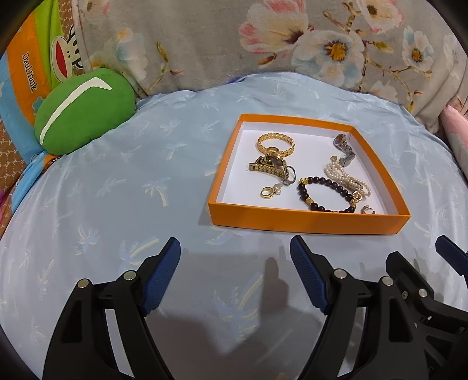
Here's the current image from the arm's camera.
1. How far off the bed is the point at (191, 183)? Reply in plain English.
It's 0.0in up.
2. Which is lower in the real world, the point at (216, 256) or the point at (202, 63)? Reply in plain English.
It's the point at (216, 256).
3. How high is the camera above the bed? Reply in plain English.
The camera is at 5.4in.
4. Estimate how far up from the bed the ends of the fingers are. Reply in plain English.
The drop is 0.9in.
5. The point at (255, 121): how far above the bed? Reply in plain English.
It's 0.7in up.
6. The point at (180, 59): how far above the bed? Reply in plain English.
It's 5.3in up.
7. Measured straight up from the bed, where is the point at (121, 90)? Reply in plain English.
Its height is 3.5in.
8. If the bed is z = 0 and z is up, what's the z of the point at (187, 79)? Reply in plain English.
It's 2.7in up.
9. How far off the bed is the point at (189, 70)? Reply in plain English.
Its height is 3.8in.
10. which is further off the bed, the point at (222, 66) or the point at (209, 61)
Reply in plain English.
The point at (209, 61) is higher.
